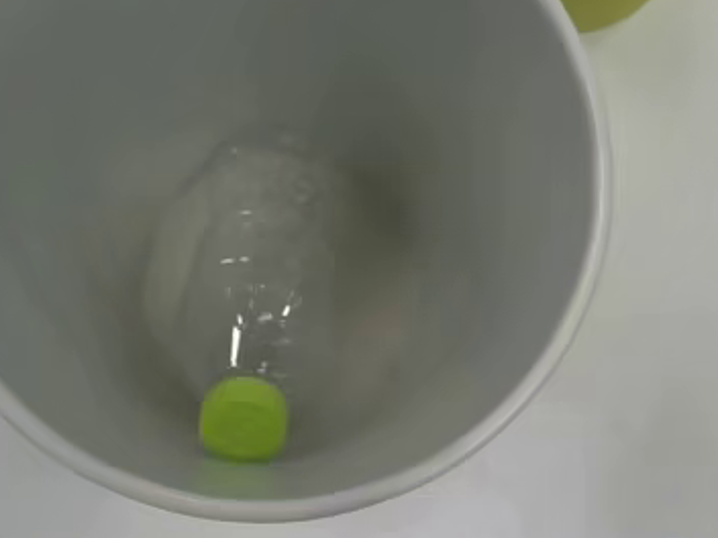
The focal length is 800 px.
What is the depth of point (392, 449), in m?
0.273
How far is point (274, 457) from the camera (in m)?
0.301
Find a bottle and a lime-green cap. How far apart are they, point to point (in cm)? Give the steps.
Bottle: at (239, 284), depth ≈ 45.1 cm
Lime-green cap: at (243, 420), depth ≈ 28.3 cm
Difference across the image ≈ 6.6 cm
Depth difference = 45.1 - 28.3 = 16.8 cm
Distance = √(difference across the image² + depth difference²) = √(6.6² + 16.8²) = 18.0 cm
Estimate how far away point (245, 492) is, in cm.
23.5
